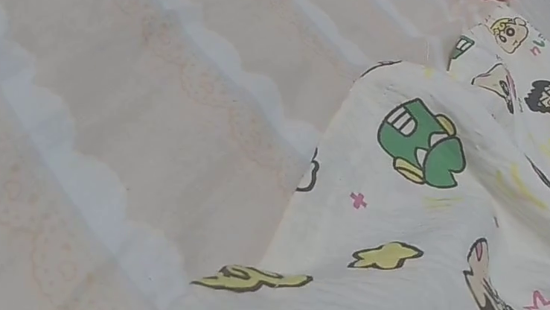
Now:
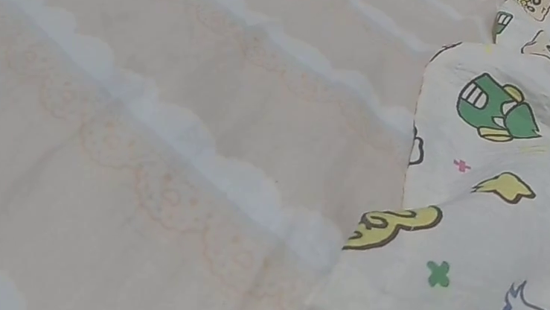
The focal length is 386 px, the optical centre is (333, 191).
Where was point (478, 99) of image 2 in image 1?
[405, 125]
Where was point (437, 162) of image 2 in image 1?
[330, 192]
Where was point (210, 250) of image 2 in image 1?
[38, 254]
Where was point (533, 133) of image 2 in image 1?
[452, 175]
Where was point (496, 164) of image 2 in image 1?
[400, 204]
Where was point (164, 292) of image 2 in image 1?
out of view
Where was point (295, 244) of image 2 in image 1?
[129, 262]
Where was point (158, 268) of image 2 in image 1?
out of view
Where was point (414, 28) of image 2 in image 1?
[358, 38]
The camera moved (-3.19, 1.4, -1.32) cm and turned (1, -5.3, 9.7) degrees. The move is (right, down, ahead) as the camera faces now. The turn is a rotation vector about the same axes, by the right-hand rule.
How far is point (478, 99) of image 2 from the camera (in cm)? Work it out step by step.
Same point in image 1: (405, 125)
Lens distortion: too large to triangulate
Estimated depth ≈ 19.1 cm
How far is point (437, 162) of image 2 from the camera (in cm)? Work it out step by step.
Same point in image 1: (330, 192)
Lens distortion: small
With the camera's turn undone = (330, 192) rotated by (-1, 5.3, -9.7) degrees = (366, 196)
Parallax in x = 366 - 437 = -71 px
Pixels from centre = 366 - 333 = 33 px
Depth = (focal length · move right - pixels from centre · move ahead) / parallax = (386 · (-3.19) - 33 · (-1.32)) / (-71) = (-1231.34 - (-43.56)) / (-71) = -1187.78 / (-71) = 16.7 cm
